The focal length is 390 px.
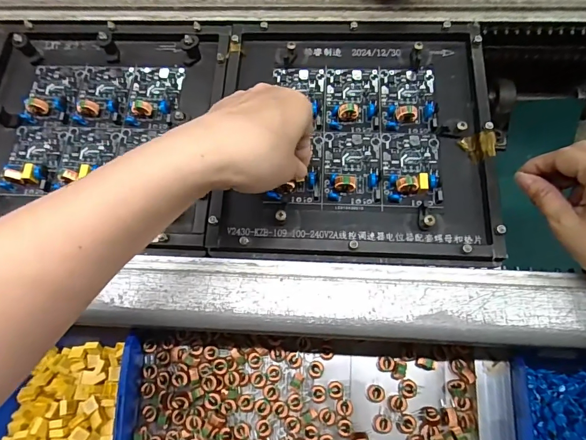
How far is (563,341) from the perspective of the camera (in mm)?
254

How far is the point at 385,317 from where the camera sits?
0.26 m

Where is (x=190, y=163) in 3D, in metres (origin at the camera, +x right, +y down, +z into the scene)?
(-0.048, -0.027, 0.181)

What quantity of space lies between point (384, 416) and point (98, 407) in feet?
0.83

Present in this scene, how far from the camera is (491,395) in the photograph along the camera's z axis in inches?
12.97

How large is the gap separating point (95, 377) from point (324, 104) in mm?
315

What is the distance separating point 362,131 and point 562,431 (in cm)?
30.5

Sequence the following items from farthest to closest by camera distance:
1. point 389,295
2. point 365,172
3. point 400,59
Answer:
point 400,59 > point 365,172 > point 389,295

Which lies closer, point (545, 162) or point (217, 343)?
point (545, 162)

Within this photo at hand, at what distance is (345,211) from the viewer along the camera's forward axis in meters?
0.30

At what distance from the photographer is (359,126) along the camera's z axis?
32.2cm

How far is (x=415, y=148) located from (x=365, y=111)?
52 mm

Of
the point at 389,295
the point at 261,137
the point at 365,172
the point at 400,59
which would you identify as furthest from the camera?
the point at 400,59

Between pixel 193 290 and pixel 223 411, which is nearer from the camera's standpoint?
pixel 193 290

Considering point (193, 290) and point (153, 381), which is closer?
point (193, 290)

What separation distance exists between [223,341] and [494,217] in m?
0.26

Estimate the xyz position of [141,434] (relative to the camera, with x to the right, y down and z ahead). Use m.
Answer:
(-0.134, 0.190, 0.342)

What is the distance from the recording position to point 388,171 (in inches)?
12.11

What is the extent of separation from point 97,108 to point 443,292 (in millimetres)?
315

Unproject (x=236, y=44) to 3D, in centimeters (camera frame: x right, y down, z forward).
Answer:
(-5.0, -15.5, 34.3)

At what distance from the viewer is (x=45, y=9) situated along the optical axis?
1.206ft

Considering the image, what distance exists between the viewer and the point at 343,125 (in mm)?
323

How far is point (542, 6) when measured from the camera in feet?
1.10
